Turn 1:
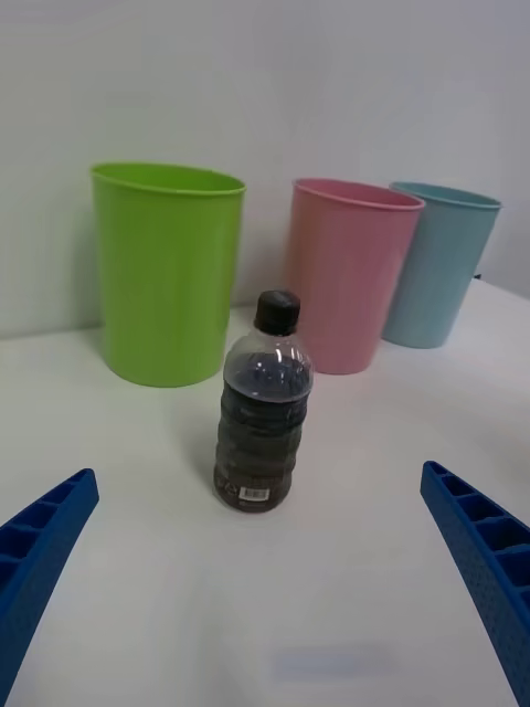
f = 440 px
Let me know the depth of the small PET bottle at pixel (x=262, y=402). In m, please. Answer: 0.307
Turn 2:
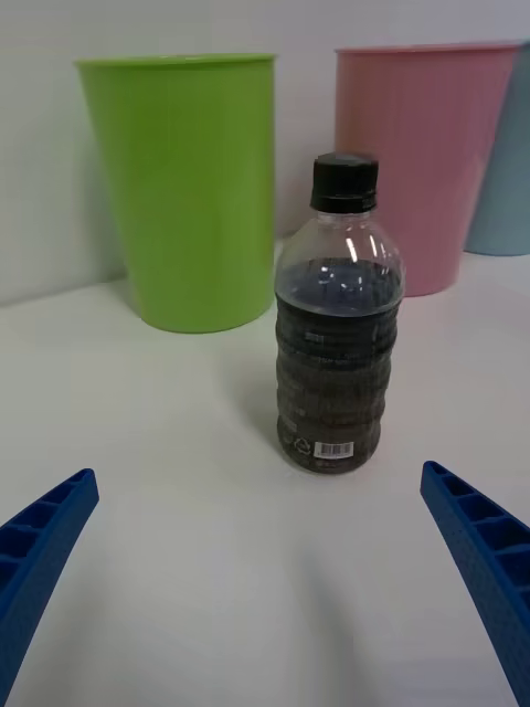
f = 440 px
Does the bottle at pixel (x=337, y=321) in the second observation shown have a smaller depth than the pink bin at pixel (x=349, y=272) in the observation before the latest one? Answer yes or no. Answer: yes
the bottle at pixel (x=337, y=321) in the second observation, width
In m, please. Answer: 0.063
